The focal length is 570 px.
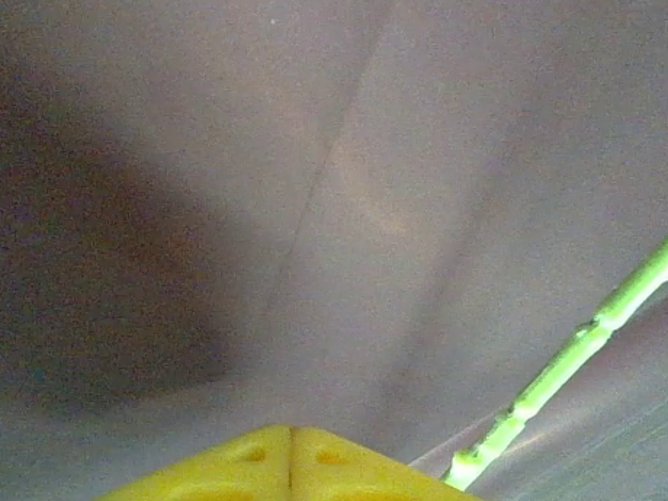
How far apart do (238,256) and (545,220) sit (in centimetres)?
6.7

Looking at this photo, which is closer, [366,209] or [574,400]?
[366,209]

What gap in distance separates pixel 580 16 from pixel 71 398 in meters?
0.100

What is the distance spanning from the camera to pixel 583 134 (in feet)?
0.364

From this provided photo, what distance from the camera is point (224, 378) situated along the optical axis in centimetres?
9.9

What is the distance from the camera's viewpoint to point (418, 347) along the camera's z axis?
123 mm

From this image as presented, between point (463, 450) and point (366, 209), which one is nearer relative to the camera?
point (366, 209)

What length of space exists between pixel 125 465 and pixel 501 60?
3.64 inches

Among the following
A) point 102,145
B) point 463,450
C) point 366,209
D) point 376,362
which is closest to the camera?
point 102,145

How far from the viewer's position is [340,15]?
72mm

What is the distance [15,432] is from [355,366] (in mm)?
62

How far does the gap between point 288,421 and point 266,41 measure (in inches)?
2.98

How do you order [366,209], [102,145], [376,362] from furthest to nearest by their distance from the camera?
1. [376,362]
2. [366,209]
3. [102,145]

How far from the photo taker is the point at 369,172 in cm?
8.9

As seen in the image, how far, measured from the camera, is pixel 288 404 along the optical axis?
4.41 inches

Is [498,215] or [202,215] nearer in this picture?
[202,215]

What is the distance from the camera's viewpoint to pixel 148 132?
0.223ft

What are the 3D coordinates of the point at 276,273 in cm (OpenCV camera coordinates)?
(-0.9, 0.4, 9.2)

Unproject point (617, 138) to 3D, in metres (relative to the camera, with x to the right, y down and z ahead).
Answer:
(0.056, -0.022, 0.117)

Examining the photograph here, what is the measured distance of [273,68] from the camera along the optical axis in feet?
0.235

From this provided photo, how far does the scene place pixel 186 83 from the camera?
6.7 cm

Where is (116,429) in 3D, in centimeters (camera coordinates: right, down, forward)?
(-3.6, 3.0, 9.2)
